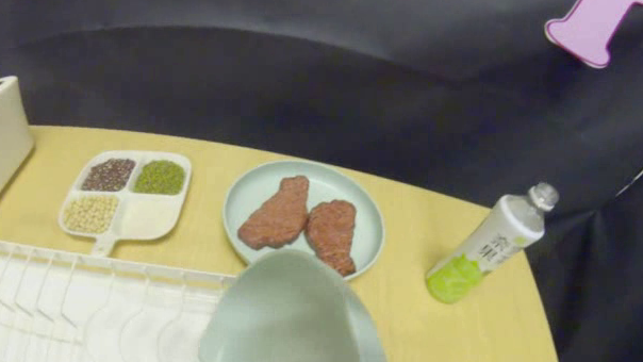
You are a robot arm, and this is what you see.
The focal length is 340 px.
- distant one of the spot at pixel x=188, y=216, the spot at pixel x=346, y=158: The spot at pixel x=346, y=158
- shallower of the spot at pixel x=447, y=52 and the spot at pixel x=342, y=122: The spot at pixel x=447, y=52
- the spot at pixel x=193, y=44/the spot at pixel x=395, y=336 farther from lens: The spot at pixel x=193, y=44
